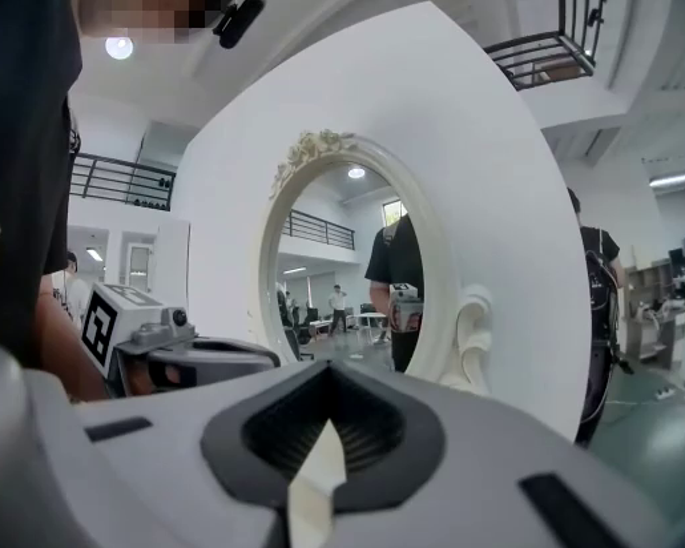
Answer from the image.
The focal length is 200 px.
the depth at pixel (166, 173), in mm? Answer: approx. 2693 mm
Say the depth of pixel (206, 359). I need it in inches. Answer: approx. 5.1 in
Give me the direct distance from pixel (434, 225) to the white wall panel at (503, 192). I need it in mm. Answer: approx. 124 mm
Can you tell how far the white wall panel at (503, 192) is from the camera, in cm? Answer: approx. 24.5 cm
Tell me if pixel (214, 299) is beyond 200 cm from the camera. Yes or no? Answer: no
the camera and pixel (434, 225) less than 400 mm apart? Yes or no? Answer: yes
